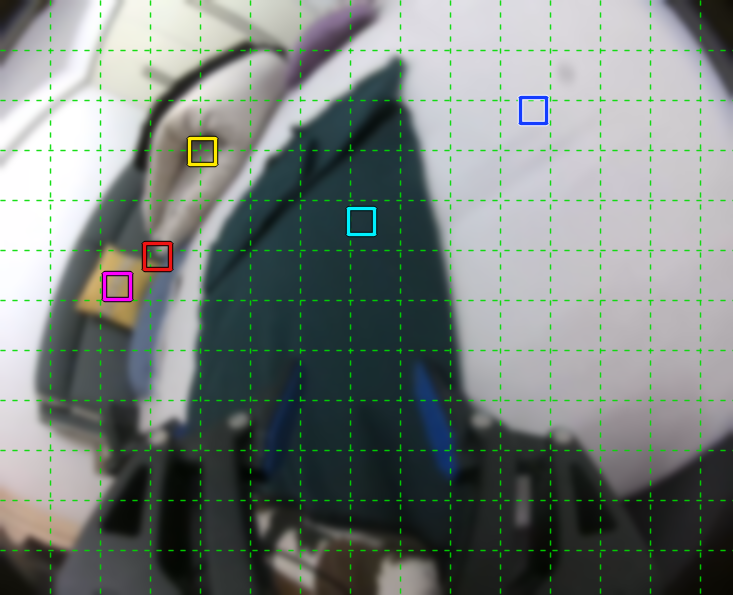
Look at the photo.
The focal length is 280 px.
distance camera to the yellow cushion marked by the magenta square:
106cm
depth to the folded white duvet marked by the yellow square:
90cm
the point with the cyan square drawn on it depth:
26cm
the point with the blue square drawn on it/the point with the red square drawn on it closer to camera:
the point with the blue square drawn on it
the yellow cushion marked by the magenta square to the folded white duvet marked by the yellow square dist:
82cm
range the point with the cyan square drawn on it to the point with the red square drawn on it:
160cm
